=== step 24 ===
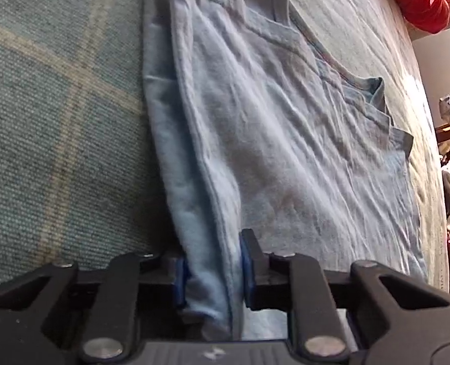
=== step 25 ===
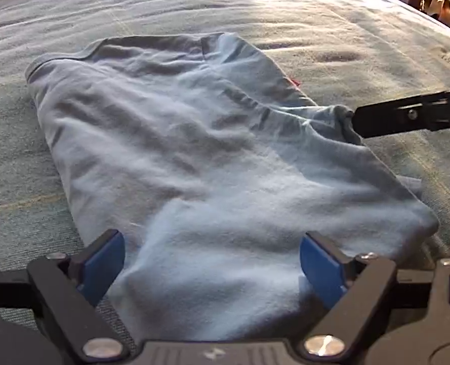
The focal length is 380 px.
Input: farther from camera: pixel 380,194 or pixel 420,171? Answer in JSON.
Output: {"estimate": "pixel 420,171"}
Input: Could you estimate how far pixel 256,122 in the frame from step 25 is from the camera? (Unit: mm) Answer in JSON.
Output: {"estimate_mm": 254}
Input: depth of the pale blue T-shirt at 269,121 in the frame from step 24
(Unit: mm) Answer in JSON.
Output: {"estimate_mm": 198}
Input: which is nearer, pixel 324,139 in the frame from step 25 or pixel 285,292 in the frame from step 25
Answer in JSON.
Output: {"estimate": "pixel 285,292 in the frame from step 25"}
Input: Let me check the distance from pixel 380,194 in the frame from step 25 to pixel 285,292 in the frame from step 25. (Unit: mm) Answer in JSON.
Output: {"estimate_mm": 90}
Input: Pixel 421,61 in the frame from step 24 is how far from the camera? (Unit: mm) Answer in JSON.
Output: {"estimate_mm": 1865}
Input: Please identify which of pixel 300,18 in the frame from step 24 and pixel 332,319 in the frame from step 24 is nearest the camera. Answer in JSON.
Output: {"estimate": "pixel 332,319 in the frame from step 24"}
